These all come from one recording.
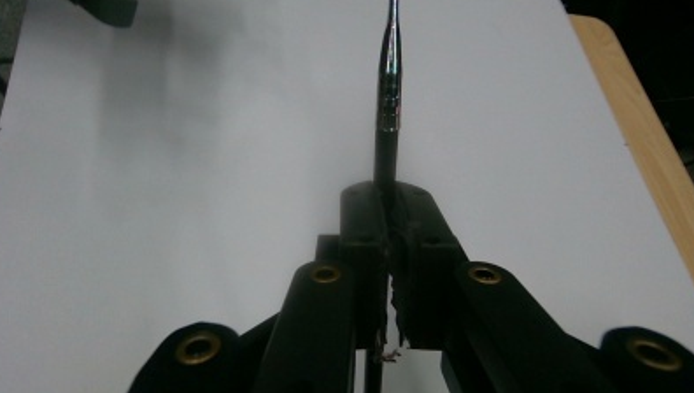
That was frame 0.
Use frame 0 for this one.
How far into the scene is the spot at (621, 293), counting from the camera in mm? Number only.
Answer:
292
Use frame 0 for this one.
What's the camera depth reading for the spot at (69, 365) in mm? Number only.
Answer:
189
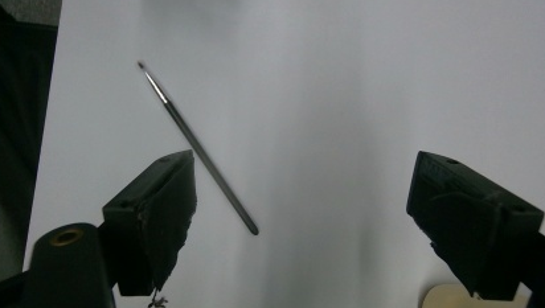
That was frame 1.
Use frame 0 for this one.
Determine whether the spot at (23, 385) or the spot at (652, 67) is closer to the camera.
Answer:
spot at (23, 385)
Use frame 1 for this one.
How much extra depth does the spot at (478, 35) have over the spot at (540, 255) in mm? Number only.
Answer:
208
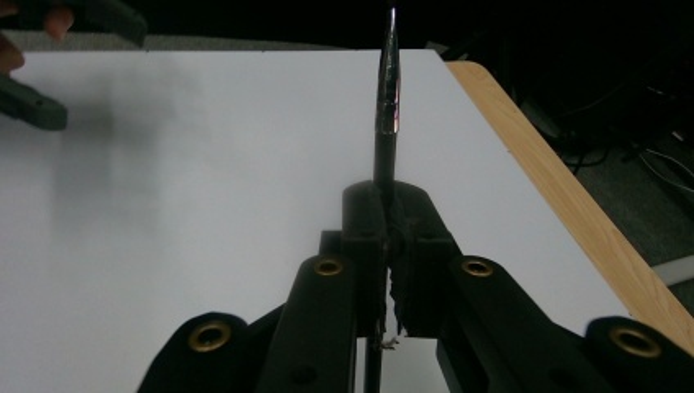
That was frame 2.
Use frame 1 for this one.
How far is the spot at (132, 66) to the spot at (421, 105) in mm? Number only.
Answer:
237
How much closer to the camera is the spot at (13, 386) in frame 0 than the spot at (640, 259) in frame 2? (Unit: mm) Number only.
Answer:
209
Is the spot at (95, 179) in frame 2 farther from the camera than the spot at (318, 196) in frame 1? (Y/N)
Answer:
Y
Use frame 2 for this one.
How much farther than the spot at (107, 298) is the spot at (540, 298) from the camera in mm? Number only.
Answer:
71
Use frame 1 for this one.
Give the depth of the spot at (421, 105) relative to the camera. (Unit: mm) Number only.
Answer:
251
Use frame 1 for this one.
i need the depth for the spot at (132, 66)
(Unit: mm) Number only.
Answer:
209
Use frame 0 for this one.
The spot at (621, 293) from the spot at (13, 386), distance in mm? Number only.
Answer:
388
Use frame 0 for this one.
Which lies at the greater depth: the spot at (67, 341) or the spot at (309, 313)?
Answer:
spot at (67, 341)
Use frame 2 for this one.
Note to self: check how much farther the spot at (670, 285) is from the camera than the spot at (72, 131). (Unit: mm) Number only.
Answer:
860
